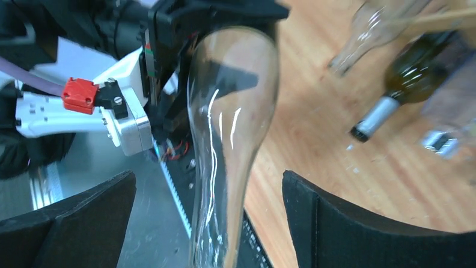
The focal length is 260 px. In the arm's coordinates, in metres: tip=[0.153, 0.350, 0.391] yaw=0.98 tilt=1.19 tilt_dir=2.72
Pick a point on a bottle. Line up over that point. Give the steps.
Bottle: pixel (432, 56)
Going straight down, the gripper lands at: (294, 206)
Offset right in the image ≈ 0.208 m
Offset up in the image ≈ 0.183 m
Image right, in the arm's axes = (cos(yaw), sin(yaw)) = (cos(0.98), sin(0.98)) = (0.557, 0.830)
Image up, in the arm's axes = (-sin(yaw), cos(yaw)) = (-0.830, 0.557)
Move = offset right × image right + offset up × image up = 0.208 × (0.557, 0.830) + 0.183 × (-0.830, 0.557) = (-0.036, 0.275) m
New position = tip + move = (0.153, 0.350) + (-0.036, 0.275) = (0.117, 0.625) m
Length of the move = √((-0.036)² + 0.275²) = 0.277 m
Lined up to begin with (within 0.02 m)? 0.277 ≥ 0.02, so no
